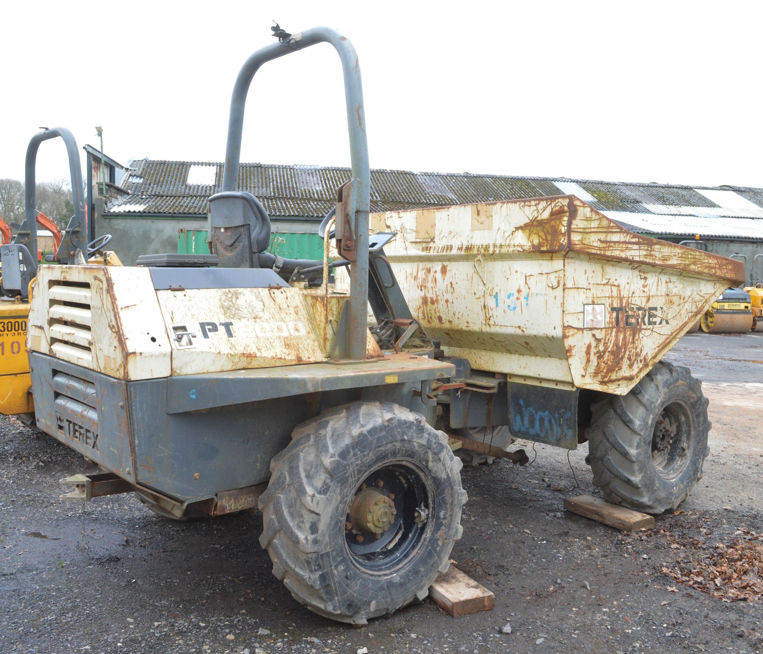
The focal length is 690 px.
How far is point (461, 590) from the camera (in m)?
3.33
